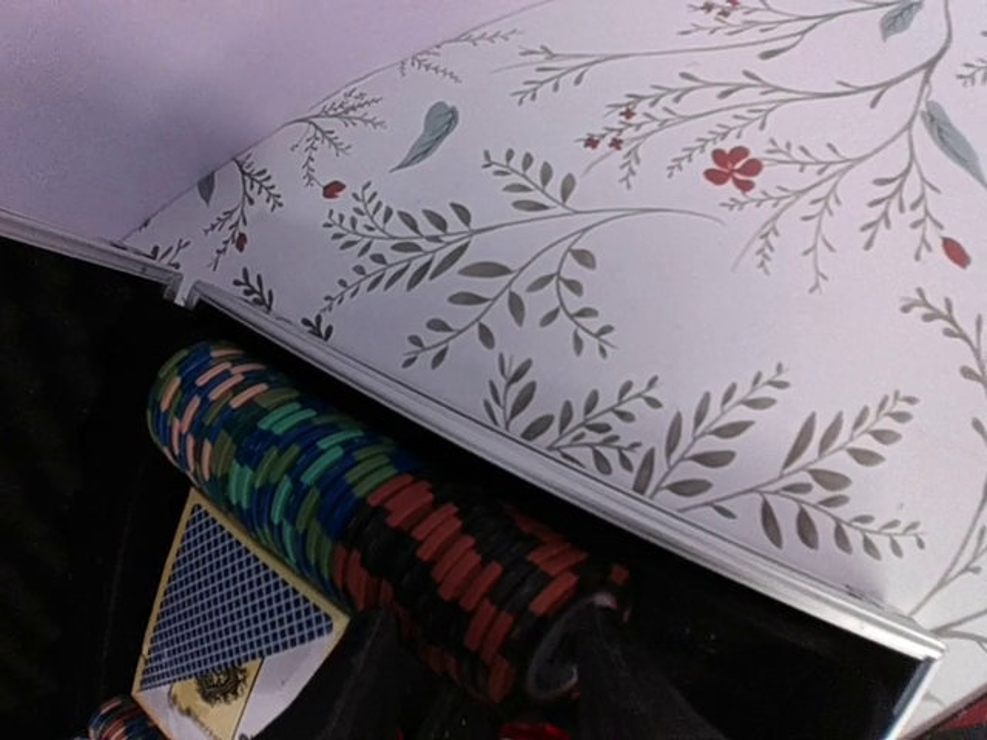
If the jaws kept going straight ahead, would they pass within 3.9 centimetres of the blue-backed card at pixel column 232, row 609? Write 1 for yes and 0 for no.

0

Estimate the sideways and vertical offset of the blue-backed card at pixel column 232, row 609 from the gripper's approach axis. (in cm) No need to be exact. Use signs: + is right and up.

-7, -3

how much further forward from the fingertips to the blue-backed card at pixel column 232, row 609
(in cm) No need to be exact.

2

